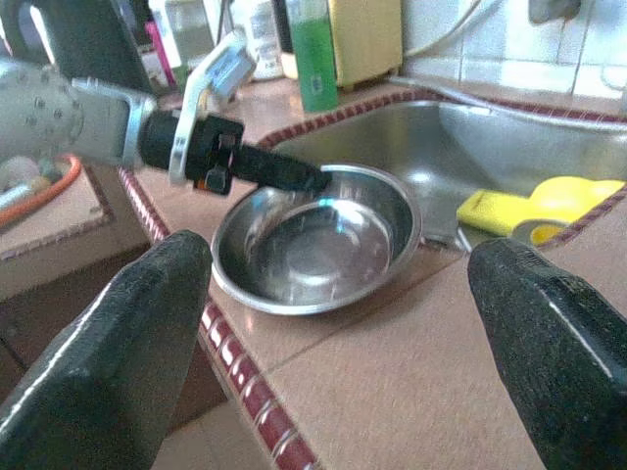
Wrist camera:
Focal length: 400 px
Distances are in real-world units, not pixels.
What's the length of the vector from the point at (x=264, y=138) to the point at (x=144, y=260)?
Somewhere around 50.1cm.

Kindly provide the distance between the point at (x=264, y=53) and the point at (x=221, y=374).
Somewhere around 78.5cm.

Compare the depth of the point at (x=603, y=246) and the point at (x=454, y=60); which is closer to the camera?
The closer one is the point at (x=603, y=246).

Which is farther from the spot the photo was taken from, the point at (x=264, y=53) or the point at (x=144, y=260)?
The point at (x=264, y=53) lies farther out.

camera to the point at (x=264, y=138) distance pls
Looks like 55.6cm.

